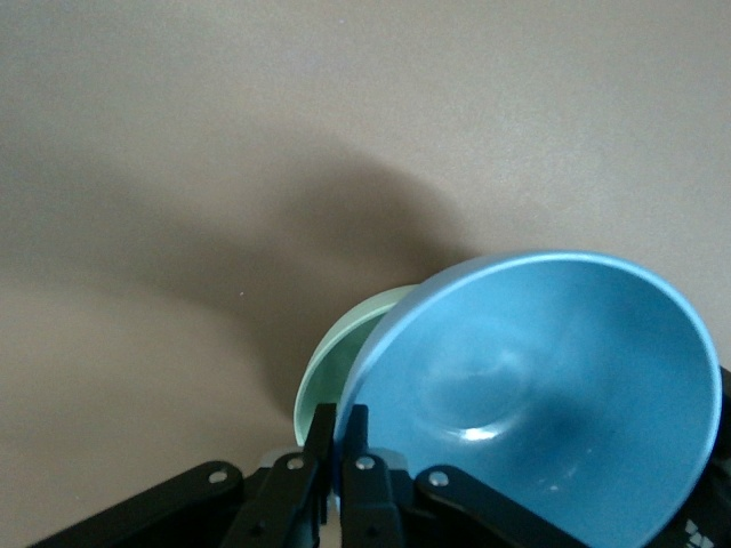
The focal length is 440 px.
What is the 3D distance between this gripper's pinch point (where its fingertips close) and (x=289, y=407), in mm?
117

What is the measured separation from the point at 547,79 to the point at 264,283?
0.588 feet

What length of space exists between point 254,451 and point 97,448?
3.68 inches

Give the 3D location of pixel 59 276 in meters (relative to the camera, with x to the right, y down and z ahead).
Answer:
(-0.160, -0.001, 0.226)

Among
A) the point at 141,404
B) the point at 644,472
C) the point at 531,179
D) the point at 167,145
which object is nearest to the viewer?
the point at 644,472

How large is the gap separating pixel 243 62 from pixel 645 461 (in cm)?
23.3

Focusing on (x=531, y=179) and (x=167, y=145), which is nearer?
(x=167, y=145)

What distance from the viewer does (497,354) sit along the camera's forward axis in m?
0.189

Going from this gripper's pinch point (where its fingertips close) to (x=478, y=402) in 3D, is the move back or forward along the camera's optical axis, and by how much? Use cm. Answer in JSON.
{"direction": "forward", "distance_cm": 3.3}

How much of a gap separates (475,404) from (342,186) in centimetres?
12.4

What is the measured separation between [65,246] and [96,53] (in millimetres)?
93

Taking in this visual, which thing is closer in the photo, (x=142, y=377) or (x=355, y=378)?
(x=355, y=378)

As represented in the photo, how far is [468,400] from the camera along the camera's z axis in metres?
0.196

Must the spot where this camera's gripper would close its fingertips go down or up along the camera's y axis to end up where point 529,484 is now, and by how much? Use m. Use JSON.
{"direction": "down", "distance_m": 0.024}

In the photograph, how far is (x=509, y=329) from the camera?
0.598 feet

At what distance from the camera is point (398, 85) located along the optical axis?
211 mm

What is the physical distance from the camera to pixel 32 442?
26.1 centimetres

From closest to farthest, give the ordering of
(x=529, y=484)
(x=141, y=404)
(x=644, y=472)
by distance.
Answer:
(x=644, y=472), (x=529, y=484), (x=141, y=404)

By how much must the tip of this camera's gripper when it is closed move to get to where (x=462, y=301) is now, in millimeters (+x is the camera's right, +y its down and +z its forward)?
(46, -53, 8)

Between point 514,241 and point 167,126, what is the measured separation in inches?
7.42

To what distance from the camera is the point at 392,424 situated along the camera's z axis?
0.597 feet

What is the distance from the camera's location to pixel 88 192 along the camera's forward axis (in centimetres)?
21.3

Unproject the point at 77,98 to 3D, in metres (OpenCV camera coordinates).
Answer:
(-0.131, -0.081, 0.197)

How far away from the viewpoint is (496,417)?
0.198m

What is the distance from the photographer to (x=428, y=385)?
191 millimetres

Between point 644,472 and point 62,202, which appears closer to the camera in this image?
point 644,472

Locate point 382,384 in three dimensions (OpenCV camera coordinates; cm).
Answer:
(0.5, 4.1, 17.4)
